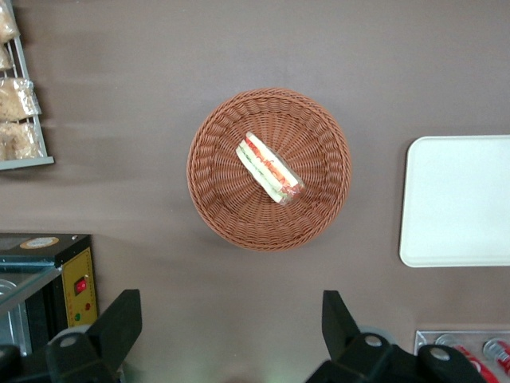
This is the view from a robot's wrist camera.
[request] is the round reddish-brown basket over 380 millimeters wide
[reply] No.
